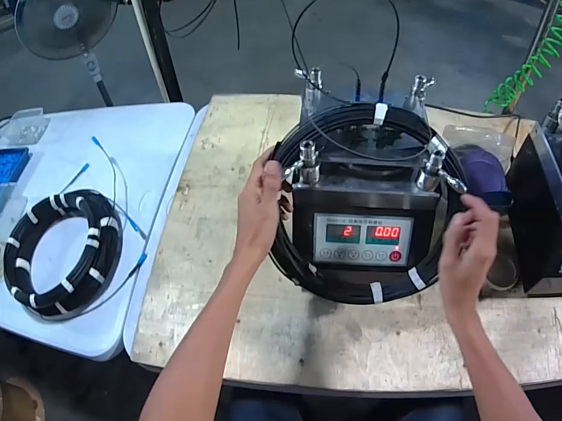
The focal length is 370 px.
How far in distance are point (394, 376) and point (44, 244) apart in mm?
873

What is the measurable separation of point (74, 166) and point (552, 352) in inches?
50.24

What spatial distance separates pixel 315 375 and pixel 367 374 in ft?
0.29

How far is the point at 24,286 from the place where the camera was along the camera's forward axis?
74.4 cm

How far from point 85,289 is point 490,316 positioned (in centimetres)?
82.0

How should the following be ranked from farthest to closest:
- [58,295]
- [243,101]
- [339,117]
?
1. [243,101]
2. [58,295]
3. [339,117]

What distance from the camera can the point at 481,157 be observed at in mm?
687

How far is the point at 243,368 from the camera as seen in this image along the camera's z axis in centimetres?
60.5

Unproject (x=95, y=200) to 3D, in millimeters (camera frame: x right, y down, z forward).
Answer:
(-445, -25, 806)

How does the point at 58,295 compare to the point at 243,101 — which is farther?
the point at 243,101

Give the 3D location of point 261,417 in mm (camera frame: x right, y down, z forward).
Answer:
(-49, 406, 649)

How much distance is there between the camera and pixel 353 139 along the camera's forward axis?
0.51 metres

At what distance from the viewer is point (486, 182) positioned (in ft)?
2.25

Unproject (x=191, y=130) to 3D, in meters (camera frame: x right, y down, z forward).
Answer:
(-0.248, -0.215, 0.976)

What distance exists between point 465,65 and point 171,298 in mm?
2576

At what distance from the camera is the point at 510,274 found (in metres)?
0.64

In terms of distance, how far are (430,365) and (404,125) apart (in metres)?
0.41

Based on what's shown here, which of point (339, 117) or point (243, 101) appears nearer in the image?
point (339, 117)

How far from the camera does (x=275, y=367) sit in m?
0.60

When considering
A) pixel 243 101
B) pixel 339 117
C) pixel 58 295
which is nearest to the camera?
pixel 339 117

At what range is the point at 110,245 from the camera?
75.3 centimetres

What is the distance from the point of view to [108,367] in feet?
4.54
